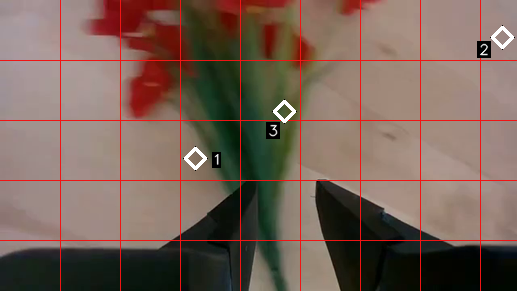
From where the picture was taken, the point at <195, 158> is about 15 cm away.
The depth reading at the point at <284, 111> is 16 cm.
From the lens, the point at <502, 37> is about 18 cm away.
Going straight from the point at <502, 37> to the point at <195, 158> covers 22 cm.
